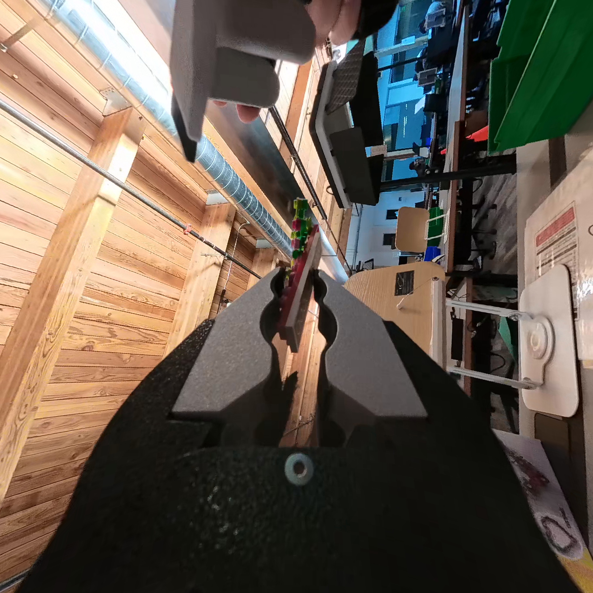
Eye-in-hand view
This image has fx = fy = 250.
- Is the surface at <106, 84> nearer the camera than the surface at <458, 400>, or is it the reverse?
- Pretty sure it's the surface at <458, 400>.
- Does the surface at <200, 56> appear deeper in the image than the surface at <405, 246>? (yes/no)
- no
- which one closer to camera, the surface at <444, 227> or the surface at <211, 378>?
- The surface at <211, 378> is in front.
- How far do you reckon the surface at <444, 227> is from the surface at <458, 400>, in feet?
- ~6.9 feet
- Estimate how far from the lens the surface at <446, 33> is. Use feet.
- The depth is 12.0 feet.
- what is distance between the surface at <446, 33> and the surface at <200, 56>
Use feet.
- Just about 18.5 feet.
